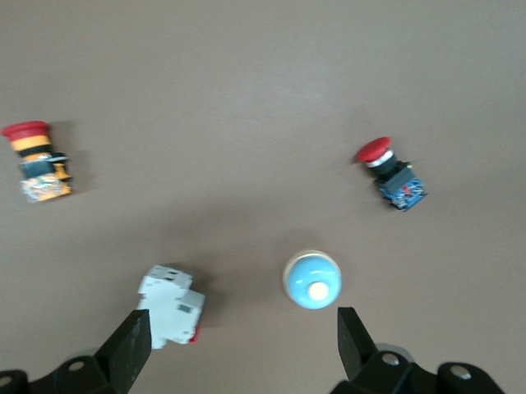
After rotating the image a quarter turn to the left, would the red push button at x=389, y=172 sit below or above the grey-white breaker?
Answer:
Above.
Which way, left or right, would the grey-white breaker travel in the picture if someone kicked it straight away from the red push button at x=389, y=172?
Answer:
Left.
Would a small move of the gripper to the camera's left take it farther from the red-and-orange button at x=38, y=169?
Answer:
No.
